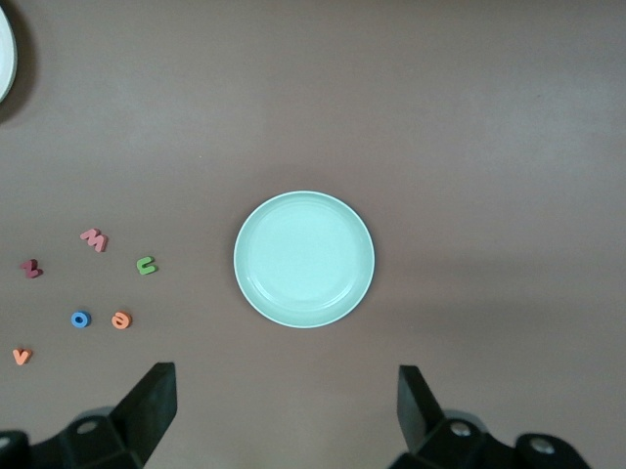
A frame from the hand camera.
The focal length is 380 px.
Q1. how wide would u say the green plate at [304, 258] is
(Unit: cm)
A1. Roughly 20.1 centimeters.

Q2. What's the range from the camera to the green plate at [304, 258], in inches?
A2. Looks like 21.9 inches.

